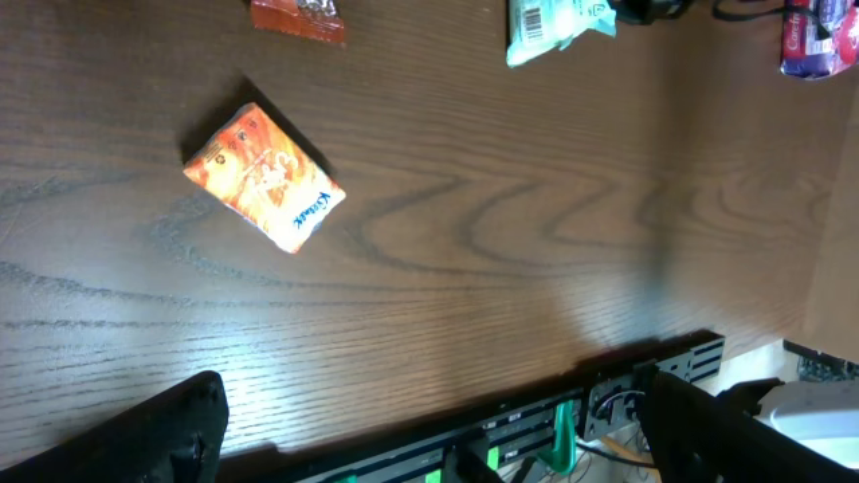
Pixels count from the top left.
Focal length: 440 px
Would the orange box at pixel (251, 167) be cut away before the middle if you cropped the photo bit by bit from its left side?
yes
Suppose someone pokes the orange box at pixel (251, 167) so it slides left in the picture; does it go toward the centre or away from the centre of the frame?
away from the centre
